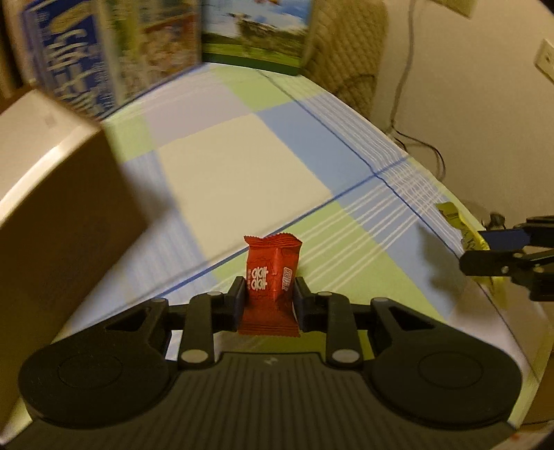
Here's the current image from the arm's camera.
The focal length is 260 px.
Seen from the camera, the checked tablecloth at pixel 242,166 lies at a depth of 27.9 cm.
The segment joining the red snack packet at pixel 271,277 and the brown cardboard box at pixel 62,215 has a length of 14.0 cm.
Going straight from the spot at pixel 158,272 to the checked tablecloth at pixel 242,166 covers 14.4 cm.
